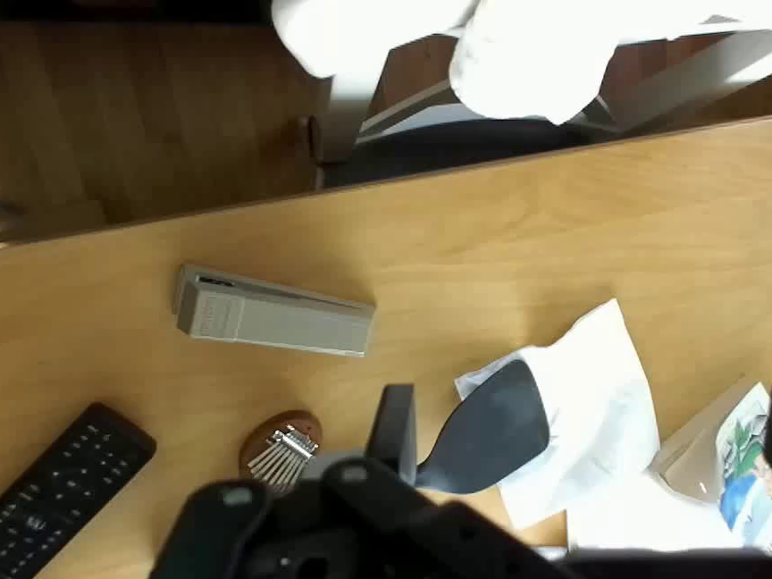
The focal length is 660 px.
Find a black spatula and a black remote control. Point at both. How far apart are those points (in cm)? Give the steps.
Black spatula: pixel (495, 433), depth ≈ 55.0 cm
Black remote control: pixel (42, 506), depth ≈ 45.0 cm
Offset in the image plane ≈ 31.6 cm
Depth offset = 55.0 - 45.0 = 10.0 cm
Total distance = √(offset in the image plane² + depth offset²) = √(31.6² + 10.0²) = 33.1 cm
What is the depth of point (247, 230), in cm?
46.6
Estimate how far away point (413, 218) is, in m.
0.498
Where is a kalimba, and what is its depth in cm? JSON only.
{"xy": [284, 448], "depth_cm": 49.7}
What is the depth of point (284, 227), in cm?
47.3
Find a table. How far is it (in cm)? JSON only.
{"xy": [484, 247], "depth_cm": 52.1}
